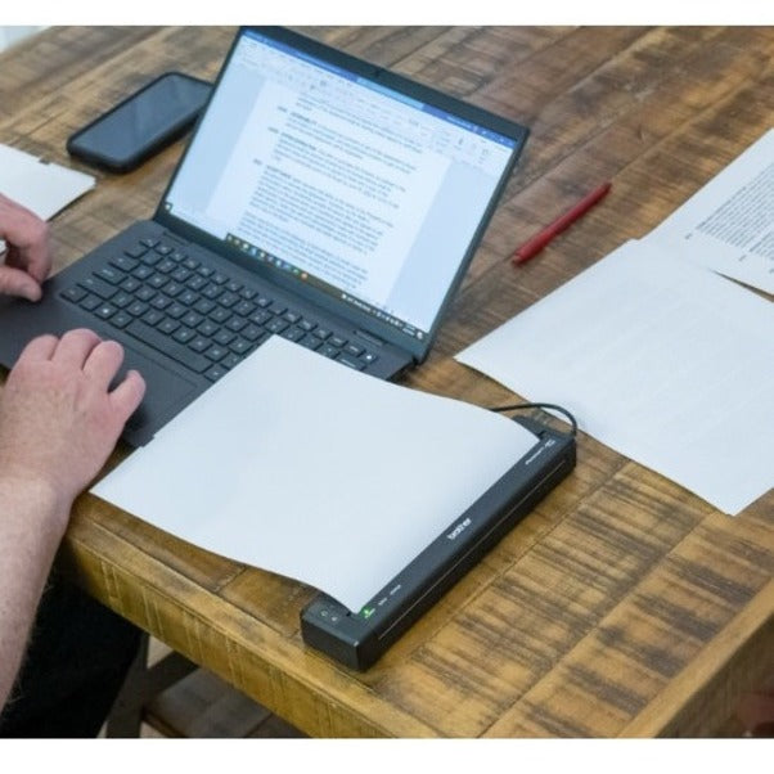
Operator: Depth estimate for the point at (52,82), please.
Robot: Roughly 2.51 m.
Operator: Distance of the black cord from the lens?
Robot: Roughly 2.09 m.
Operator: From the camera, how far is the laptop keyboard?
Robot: Roughly 2.19 m.
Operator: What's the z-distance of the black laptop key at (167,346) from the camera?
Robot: Roughly 2.16 m.
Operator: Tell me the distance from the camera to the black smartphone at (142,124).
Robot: Roughly 2.41 m.
